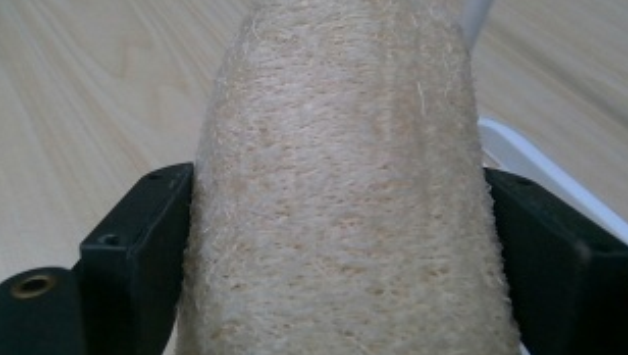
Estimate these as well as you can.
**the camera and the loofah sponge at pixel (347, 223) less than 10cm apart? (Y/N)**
Y

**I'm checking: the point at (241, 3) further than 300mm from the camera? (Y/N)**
N

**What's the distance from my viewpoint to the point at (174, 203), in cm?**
around 7.7cm

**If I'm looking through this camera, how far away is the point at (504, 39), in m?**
around 0.238m

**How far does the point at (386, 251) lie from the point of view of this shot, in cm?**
around 5.9cm

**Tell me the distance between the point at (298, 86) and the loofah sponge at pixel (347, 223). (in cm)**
around 2.3cm

